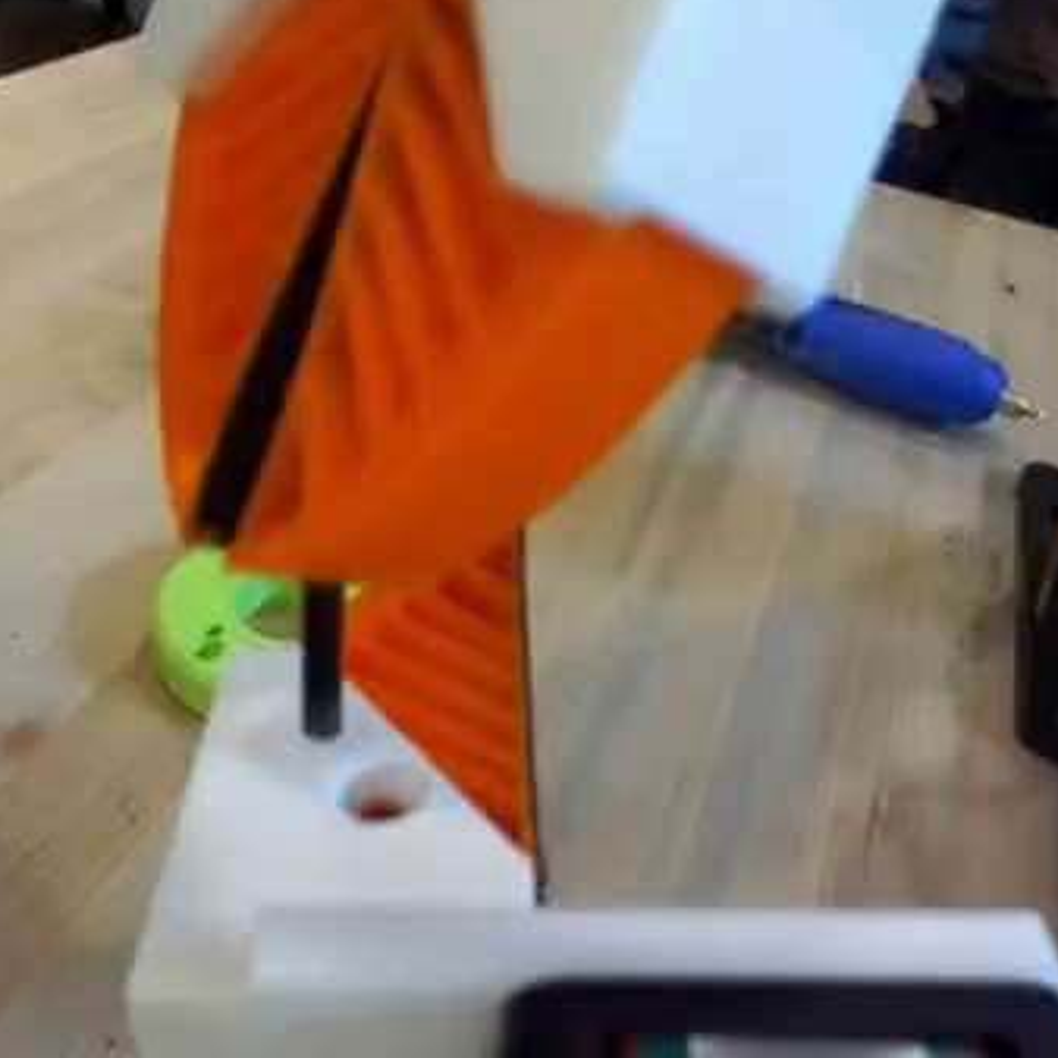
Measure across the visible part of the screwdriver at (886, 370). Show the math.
Actual size ≈ 4.8 cm
Edge pixels: (874, 406), (904, 317)
Size in the image = √((904 − 874)² + (406 − 317)²) = 94 px
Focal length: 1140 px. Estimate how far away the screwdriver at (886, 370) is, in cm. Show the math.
Depth = focal length × actual size ÷ size in the image = 1140 × 4.8 ÷ 94 = 58.2 cm
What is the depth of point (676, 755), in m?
0.382
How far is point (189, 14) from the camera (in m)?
0.158
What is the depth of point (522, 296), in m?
0.112
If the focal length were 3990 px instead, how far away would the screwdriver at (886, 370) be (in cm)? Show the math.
Depth = focal length × actual size ÷ size in the image = 3990 × 4.8 ÷ 94 = 203.7 cm
